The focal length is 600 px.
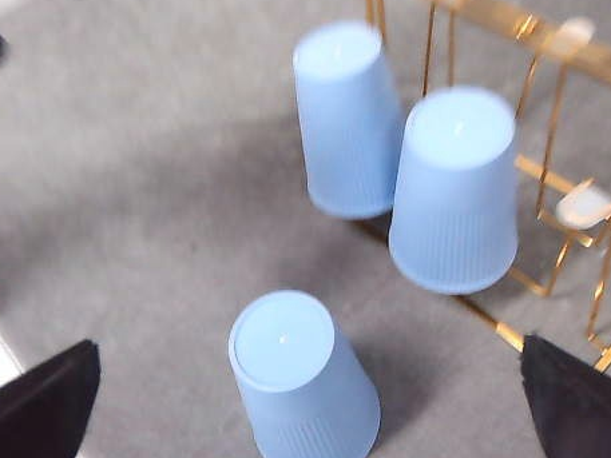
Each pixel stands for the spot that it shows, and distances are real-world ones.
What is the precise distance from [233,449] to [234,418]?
0.020m

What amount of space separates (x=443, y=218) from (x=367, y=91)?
0.305 ft

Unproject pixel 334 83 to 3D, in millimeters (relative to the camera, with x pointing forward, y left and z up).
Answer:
(359, -18, 88)

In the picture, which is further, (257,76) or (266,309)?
(257,76)

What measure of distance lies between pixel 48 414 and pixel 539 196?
0.397 meters

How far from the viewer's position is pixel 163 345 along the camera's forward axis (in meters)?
0.445

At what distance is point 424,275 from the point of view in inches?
14.71

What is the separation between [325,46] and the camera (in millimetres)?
374

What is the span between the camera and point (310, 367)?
0.294 metres

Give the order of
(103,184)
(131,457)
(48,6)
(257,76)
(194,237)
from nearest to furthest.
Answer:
(131,457), (194,237), (103,184), (257,76), (48,6)

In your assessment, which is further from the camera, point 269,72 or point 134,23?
point 134,23

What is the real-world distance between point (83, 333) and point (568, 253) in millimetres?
363

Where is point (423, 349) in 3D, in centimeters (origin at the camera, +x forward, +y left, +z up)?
(40.6, -7.9, -8.1)

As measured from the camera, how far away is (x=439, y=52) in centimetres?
57.9

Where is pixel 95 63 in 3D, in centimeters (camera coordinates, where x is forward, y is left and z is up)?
(66.8, 23.3, 18.4)

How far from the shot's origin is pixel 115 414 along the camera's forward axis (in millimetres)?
420

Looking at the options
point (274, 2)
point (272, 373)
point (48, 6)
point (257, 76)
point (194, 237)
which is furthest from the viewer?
point (48, 6)

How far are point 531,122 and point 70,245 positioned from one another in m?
0.405

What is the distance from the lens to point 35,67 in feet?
2.248

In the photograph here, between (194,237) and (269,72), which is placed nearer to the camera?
(194,237)

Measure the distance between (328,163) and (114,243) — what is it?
216 mm

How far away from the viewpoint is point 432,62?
1.882 feet

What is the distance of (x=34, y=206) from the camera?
1.820 ft
